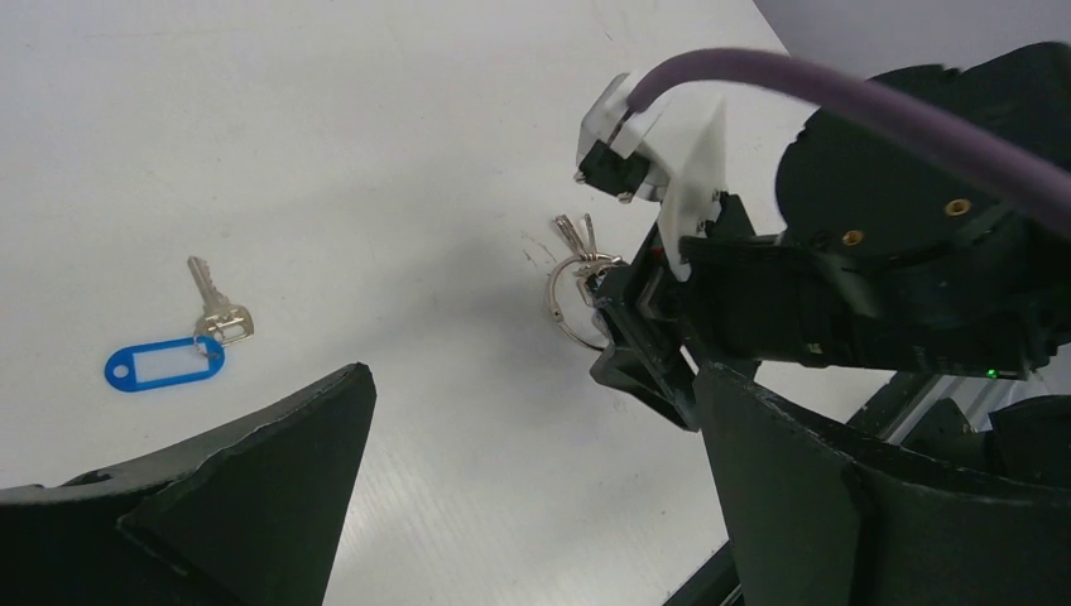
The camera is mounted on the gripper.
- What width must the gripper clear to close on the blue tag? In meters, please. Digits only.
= 0.022
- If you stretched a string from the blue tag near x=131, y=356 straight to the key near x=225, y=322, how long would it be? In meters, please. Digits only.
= 0.042
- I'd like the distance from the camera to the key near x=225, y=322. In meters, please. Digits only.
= 0.282
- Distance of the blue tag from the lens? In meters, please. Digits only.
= 0.259
